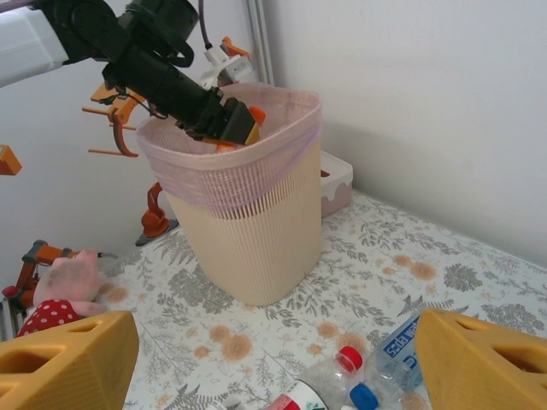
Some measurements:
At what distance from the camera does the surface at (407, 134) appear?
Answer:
around 70.1 centimeters
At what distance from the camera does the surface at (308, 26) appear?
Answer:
around 77.8 centimeters
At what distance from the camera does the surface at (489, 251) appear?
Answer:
around 59.7 centimeters
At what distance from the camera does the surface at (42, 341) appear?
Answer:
around 7.3 centimeters
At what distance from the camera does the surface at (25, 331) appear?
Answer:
around 52.9 centimeters
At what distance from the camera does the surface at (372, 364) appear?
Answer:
around 44.6 centimeters
